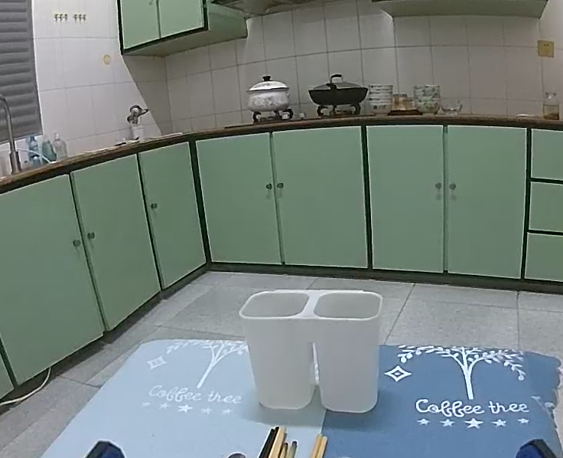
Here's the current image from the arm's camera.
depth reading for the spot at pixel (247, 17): 2.72 m
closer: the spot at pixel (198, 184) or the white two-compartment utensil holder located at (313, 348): the white two-compartment utensil holder located at (313, 348)
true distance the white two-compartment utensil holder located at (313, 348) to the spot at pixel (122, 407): 0.27 m
